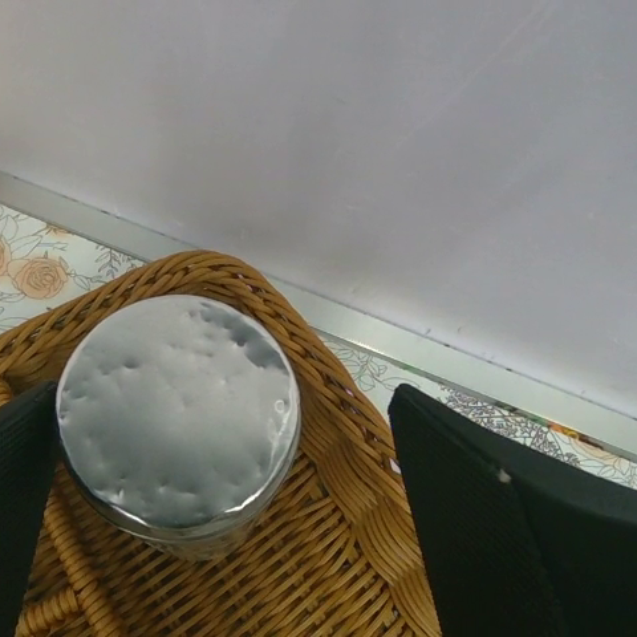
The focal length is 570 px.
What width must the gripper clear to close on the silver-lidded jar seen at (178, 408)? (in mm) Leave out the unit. 55
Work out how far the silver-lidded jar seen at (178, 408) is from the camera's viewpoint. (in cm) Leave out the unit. 12.7
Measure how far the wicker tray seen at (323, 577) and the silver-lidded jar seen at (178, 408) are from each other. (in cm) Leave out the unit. 16.6
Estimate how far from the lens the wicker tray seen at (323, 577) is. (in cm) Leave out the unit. 25.4
